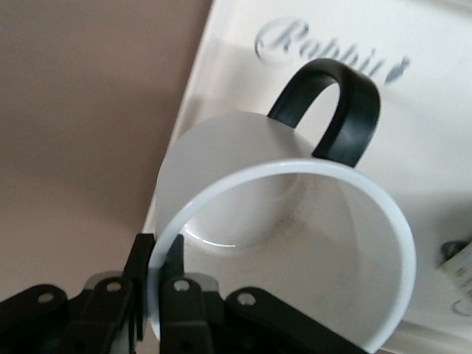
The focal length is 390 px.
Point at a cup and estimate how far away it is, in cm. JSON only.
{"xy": [276, 214], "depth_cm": 20.2}
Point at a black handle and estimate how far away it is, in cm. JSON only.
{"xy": [345, 139], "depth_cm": 12.0}
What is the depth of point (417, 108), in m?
0.23
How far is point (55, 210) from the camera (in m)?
0.26
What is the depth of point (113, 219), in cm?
26.1
